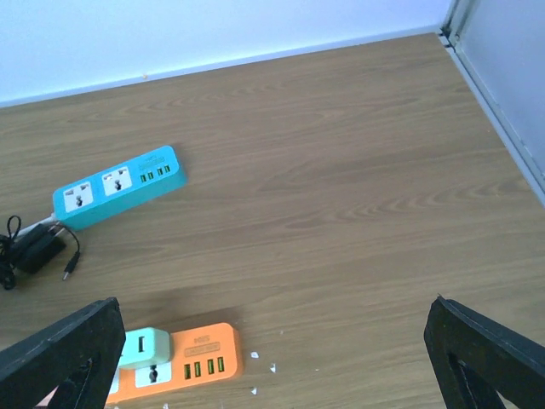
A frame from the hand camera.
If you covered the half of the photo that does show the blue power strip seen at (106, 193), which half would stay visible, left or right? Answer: right
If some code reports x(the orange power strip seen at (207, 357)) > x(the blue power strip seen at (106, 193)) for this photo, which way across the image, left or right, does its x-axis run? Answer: right
